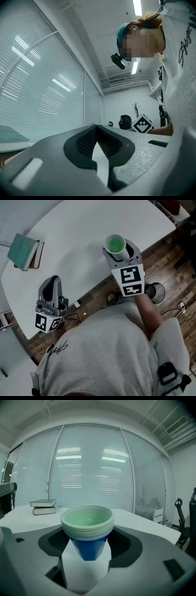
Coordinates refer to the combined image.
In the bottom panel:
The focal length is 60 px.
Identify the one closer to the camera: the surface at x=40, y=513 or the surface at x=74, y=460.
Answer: surface at x=40, y=513
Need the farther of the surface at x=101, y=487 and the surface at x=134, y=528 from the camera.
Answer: surface at x=101, y=487
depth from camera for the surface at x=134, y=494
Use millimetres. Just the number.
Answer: 710
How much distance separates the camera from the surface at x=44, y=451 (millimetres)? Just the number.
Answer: 467
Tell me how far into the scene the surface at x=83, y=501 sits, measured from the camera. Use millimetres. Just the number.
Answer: 621
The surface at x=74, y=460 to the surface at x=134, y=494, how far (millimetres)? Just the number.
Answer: 876
